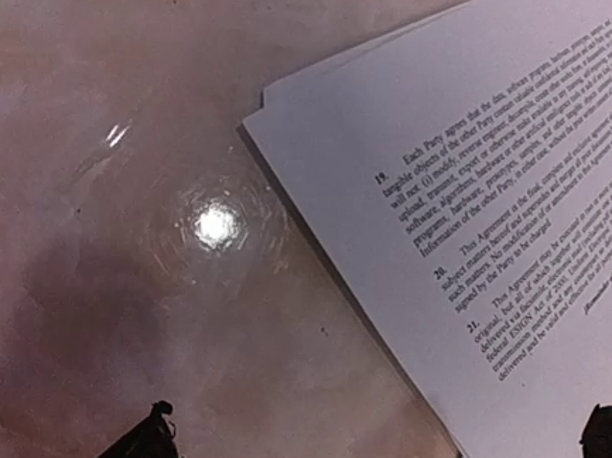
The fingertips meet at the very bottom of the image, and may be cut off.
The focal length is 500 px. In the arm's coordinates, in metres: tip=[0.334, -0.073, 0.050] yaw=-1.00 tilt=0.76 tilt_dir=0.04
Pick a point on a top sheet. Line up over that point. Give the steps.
Top sheet: at (557, 212)
Going straight down, the gripper lands at: (314, 403)
Gap right in the image ≈ 0.093 m
Gap up in the image ≈ 0.058 m
Image right, in the arm's axes = (cos(yaw), sin(yaw)) = (cos(-1.00), sin(-1.00)) = (0.540, -0.841)
Image up, in the arm's axes = (-sin(yaw), cos(yaw)) = (0.841, 0.540)
Move = gap right × image right + gap up × image up = 0.093 × (0.540, -0.841) + 0.058 × (0.841, 0.540) = (0.099, -0.047) m
Goal = tip + move = (0.334, -0.073) + (0.099, -0.047) = (0.433, -0.120) m
Length of the move = √(0.099² + (-0.047)²) = 0.110 m
Lined up already (within 0.02 m)? 0.110 ≥ 0.02, so no
